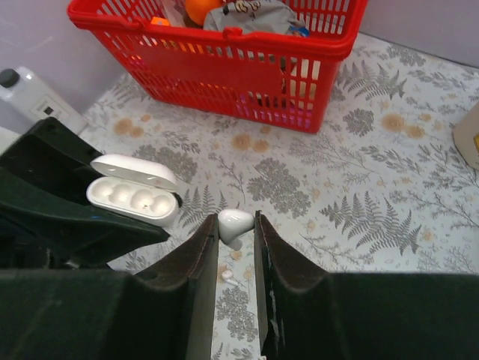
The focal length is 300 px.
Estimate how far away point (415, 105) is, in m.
0.554
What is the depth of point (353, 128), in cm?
55.7
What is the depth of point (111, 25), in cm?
43.7
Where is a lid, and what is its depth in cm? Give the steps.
Position in the image: (148, 172)
Edges: (93, 160), (175, 180)
Apparent size = √((175 − 93)² + (180 − 160)²) = 84 px
True size ≈ 5.9 cm
Distance = focal length × true size ÷ apparent size = 300 × 5.9 ÷ 84 = 21.1 cm
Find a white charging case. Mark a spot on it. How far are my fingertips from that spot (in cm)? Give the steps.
Where the fingertips would meet: pixel (237, 221), depth ≈ 14.9 cm
White charging case: pixel (135, 189), depth ≈ 21.3 cm
Ahead = object depth − fingertip depth = 21.3 − 14.9 = 6.4 cm
Right of the fingertips ≈ -7.4 cm
Down from the fingertips ≈ -1.5 cm
Straight-line distance = √(ahead² + right² + down²) = √(6.4² + (-7.4)² + (-1.5)²) = 9.9 cm
